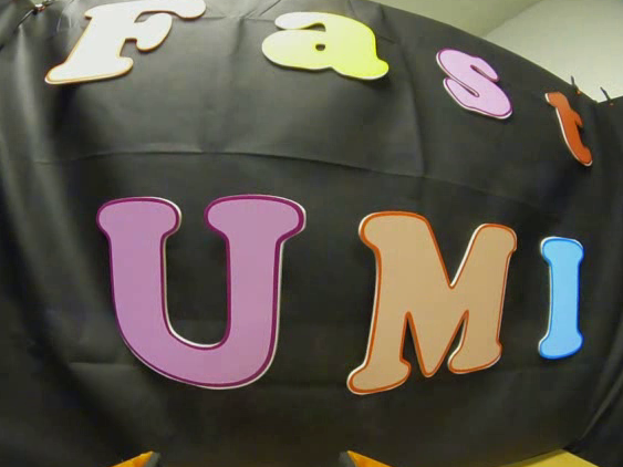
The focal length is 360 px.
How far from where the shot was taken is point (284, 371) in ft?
1.629

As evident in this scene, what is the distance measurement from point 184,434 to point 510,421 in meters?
0.672

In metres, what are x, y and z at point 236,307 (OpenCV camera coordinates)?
(-0.108, 0.119, 0.488)

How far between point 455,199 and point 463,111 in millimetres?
206

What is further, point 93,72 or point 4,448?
point 93,72

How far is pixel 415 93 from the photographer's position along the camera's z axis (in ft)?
1.945

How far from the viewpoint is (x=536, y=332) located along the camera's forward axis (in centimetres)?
59.7

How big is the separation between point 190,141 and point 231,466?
2.124 feet

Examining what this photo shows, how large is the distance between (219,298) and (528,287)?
0.582 m

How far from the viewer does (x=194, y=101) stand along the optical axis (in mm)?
541

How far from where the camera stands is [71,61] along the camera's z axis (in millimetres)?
476

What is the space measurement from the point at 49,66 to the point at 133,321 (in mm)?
584

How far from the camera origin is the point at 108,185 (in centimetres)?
49.9

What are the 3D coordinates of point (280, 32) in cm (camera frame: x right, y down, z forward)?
(-3.8, -43.4, 56.3)

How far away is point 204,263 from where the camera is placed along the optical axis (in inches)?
19.92

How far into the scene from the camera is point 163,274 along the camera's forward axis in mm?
491

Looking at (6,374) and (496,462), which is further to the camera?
(496,462)

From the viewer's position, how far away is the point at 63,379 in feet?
1.437

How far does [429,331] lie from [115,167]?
59.2 cm

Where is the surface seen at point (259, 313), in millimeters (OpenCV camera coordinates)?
(-74, 129, 488)
